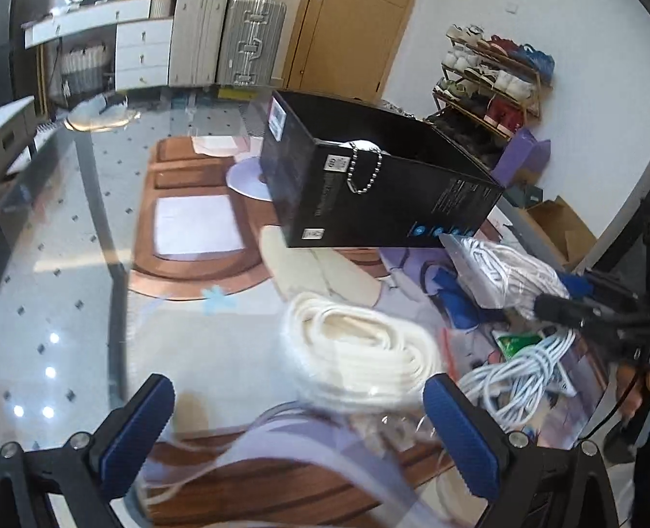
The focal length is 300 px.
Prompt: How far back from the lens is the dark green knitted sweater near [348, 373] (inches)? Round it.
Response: This image doesn't seem to have a dark green knitted sweater in it.

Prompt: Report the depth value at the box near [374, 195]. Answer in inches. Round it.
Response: 7 in.

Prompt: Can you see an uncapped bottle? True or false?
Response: False.

